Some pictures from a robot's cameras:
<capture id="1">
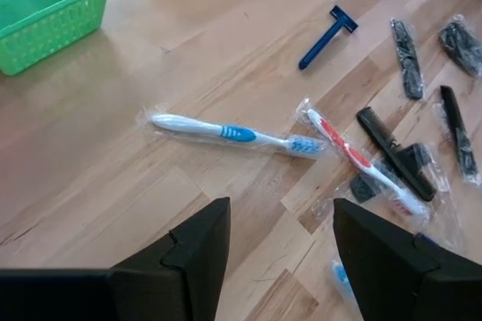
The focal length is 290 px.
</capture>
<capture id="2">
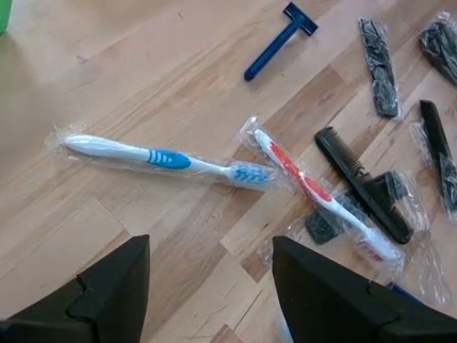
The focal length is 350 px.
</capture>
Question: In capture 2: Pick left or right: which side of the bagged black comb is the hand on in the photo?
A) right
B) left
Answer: B)

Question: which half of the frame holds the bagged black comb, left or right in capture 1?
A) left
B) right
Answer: B)

